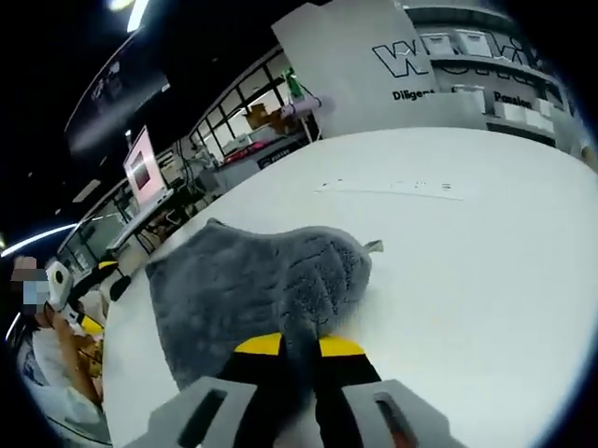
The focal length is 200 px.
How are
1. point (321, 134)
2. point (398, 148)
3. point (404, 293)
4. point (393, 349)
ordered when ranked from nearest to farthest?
point (393, 349) < point (404, 293) < point (398, 148) < point (321, 134)

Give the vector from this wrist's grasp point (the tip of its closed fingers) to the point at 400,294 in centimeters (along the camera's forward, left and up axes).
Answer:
(1.5, -7.1, 0.9)

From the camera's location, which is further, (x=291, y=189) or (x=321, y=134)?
(x=321, y=134)

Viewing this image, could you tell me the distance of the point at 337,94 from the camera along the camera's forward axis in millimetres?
1969

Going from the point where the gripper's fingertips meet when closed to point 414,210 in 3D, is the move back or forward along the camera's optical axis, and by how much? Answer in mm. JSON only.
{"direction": "forward", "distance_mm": 88}

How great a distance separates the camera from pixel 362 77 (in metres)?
1.65

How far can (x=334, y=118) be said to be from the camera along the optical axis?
7.275 ft

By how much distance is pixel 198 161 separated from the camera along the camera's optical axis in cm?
370.9

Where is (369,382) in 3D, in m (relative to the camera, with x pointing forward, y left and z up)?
(0.058, -0.027, -0.057)

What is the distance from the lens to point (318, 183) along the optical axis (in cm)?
40.7

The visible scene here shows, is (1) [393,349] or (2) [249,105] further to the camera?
(2) [249,105]

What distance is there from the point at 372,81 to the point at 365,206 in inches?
92.44

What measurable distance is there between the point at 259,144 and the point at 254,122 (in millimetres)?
520

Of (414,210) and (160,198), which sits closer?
(414,210)

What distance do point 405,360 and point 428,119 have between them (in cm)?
242.1

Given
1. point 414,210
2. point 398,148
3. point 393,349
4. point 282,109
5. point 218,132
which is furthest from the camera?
point 218,132

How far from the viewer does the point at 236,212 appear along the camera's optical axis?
1.529 ft

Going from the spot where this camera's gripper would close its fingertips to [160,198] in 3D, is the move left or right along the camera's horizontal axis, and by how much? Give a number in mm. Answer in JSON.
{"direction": "left", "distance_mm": 440}

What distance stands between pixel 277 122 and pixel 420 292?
9.077 feet

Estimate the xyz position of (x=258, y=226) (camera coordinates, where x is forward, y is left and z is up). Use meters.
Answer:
(0.349, 0.075, 0.021)

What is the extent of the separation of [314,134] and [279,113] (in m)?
0.57

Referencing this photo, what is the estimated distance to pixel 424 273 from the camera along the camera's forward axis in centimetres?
14.6

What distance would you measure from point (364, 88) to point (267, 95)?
7.437 ft

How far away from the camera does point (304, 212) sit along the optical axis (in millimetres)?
324

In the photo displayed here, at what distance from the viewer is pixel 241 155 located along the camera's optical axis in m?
2.19

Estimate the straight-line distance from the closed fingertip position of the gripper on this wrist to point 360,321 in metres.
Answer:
0.04

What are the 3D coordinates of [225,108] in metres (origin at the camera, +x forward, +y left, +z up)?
(3.941, 1.890, 3.296)
